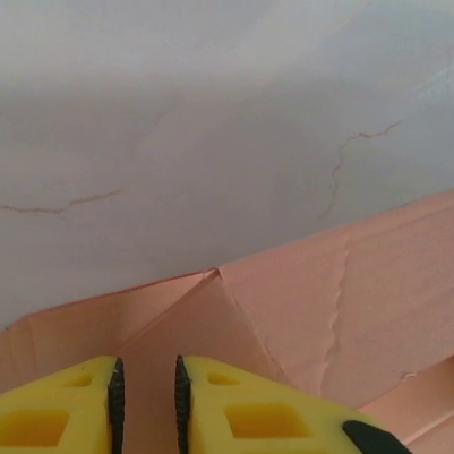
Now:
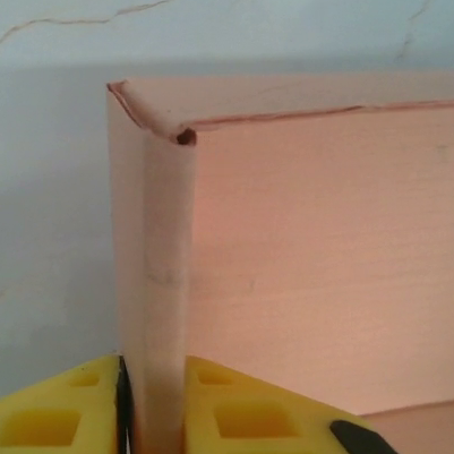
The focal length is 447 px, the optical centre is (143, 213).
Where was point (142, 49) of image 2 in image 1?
[86, 240]
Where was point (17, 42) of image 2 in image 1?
out of view
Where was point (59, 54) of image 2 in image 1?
[13, 242]
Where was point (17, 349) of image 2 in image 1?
out of view
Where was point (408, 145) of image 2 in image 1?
hidden
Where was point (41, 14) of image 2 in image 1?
[3, 200]
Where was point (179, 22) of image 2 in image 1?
[123, 214]
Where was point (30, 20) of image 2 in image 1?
out of view
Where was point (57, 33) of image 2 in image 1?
[14, 220]
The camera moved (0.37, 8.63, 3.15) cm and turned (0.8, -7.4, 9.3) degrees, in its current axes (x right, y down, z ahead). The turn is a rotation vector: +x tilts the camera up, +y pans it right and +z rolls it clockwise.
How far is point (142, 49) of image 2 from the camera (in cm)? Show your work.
Match in image 1: (86, 240)
Lens distortion: small
With the camera's turn undone = (86, 240) rotated by (-0.8, 7.4, -9.3) degrees = (149, 250)
Shift in y = 250 - 49 = 201 px
Pixels from centre = 250 - 213 = 37 px
Depth = (focal length × move down - pixels from centre × move ahead) / shift = (447 × 8.63 - 37 × 3.15) / 201 = (3857.61 - 116.55) / 201 = 3741.06 / 201 = 18.6 cm
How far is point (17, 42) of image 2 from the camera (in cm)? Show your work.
Match in image 1: out of view, so can't triangulate
Depth by eye ≈ 17.4 cm
